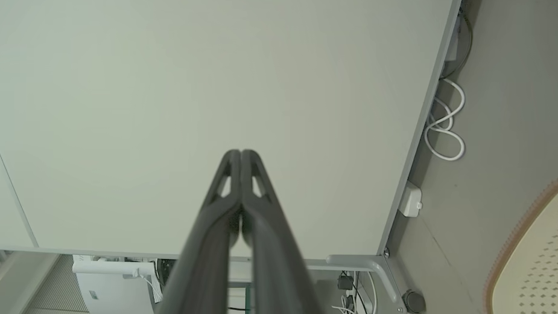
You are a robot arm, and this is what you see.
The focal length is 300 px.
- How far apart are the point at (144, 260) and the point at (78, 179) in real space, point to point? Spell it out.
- Twenty-two inches
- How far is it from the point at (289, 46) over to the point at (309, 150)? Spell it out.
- Eleven inches
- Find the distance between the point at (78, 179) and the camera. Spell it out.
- Thirty-two inches
